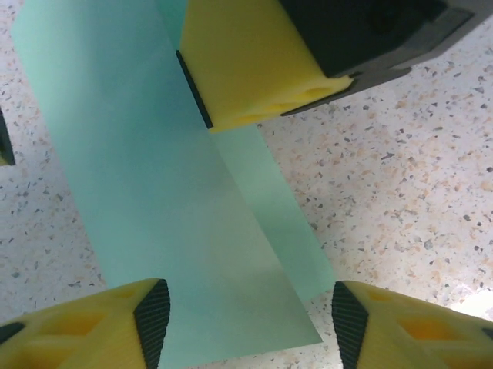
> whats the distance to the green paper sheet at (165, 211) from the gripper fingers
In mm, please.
64 millimetres from the fingertips.
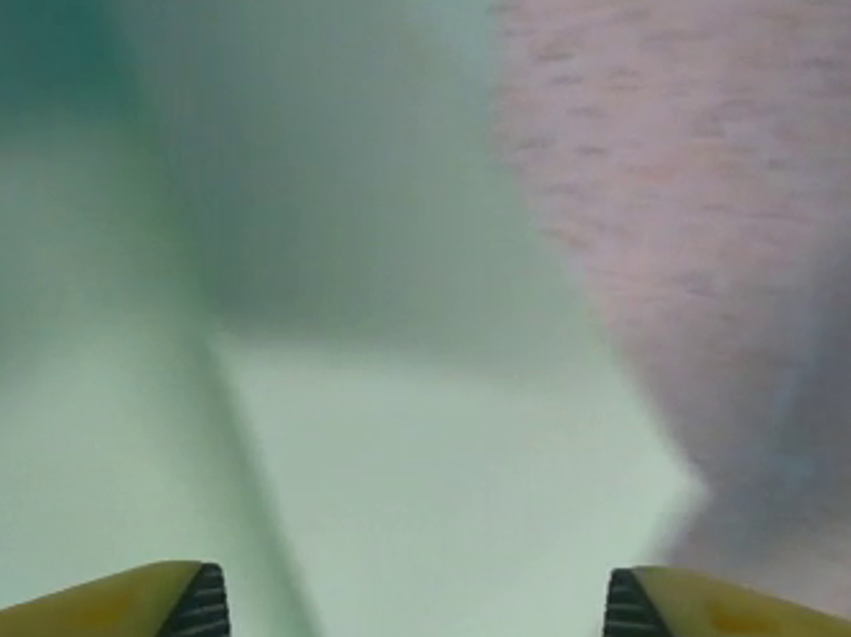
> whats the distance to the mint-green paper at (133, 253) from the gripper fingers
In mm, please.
52 millimetres from the fingertips.
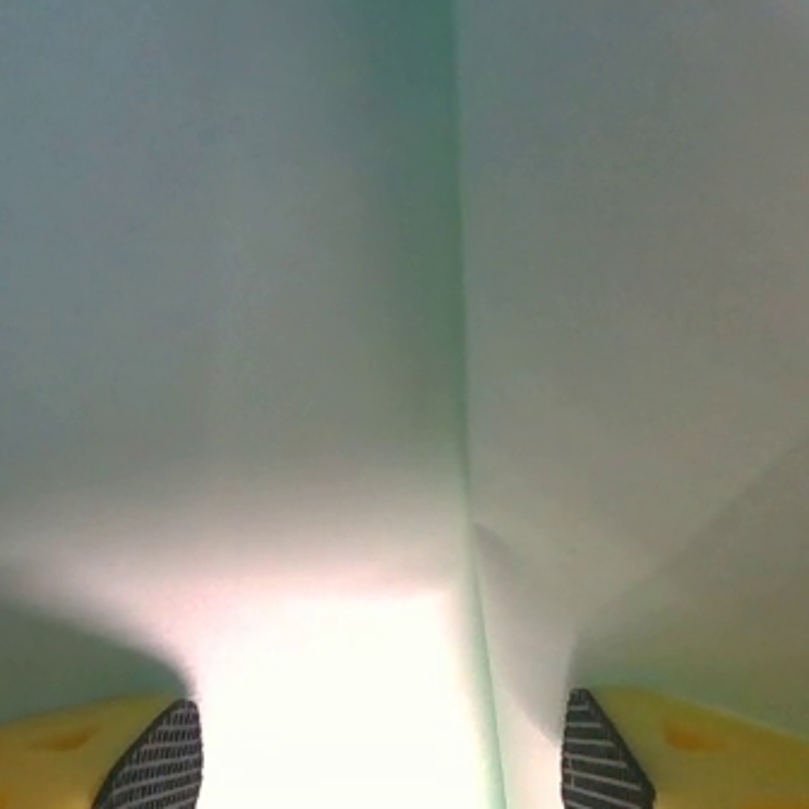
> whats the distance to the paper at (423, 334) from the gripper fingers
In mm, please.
40 millimetres from the fingertips.
